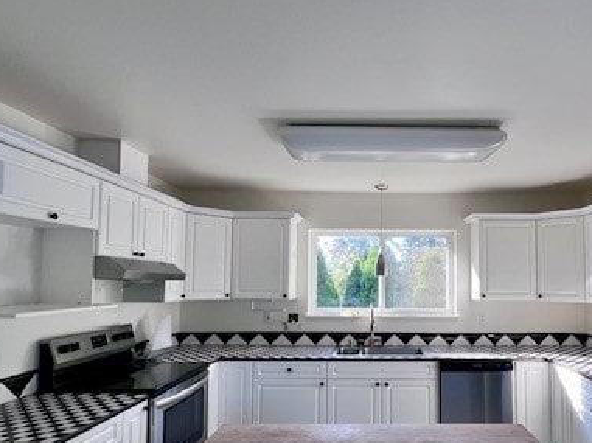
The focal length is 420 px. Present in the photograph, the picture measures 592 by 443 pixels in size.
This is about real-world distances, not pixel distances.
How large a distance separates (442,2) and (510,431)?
1.68 metres

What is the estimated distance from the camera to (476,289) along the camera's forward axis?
3711 mm

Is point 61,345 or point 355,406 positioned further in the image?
point 355,406

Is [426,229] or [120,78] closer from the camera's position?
[120,78]

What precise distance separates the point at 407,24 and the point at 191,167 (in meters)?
2.42

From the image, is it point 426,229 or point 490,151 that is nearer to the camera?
point 490,151

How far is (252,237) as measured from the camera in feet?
13.2

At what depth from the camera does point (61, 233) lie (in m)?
2.73

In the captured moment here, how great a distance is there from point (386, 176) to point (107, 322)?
7.78ft

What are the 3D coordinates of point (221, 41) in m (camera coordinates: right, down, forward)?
(-0.25, -0.67, 1.76)

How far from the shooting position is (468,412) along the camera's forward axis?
3086mm

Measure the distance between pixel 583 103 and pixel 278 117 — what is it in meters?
1.60

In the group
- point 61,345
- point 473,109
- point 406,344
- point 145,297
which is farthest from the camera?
point 406,344

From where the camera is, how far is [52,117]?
273 cm

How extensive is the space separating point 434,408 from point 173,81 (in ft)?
9.65

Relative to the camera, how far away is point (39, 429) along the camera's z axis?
1974 millimetres

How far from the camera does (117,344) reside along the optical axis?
10.2ft

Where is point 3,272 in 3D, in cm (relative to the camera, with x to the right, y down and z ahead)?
(-145, 29, 246)

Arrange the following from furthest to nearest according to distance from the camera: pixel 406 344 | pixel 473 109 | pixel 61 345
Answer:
pixel 406 344, pixel 61 345, pixel 473 109

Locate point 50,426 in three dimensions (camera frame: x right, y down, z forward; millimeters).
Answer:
(-1061, 928, 2021)

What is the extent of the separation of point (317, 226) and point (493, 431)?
290 cm

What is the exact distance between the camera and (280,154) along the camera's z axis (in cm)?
309

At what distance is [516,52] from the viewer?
1595 millimetres
